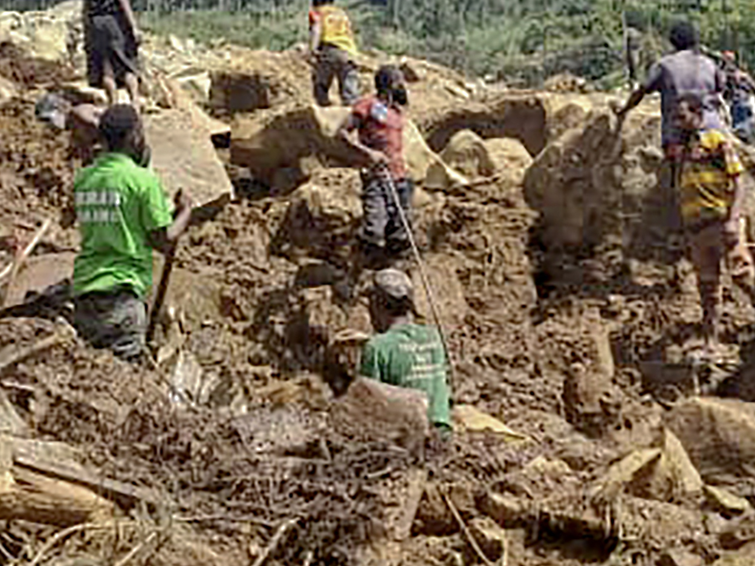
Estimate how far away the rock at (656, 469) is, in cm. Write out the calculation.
Edges: (596, 484), (704, 484)
Actual size ≈ 36.2 cm
Size in pixels = 704 - 596 = 108 px
Focal length ≈ 1350 px
Distance from the camera = focal length × actual size / size in pixels = 1350 × 36.2 / 108 = 452.5 cm
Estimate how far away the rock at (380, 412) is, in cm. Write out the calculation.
Edges: (333, 403), (431, 427)
Actual size ≈ 34.3 cm
Size in pixels = √((431 - 333)² + (427 - 403)²) = 101 px
Distance from the camera = focal length × actual size / size in pixels = 1350 × 34.3 / 101 = 458.5 cm
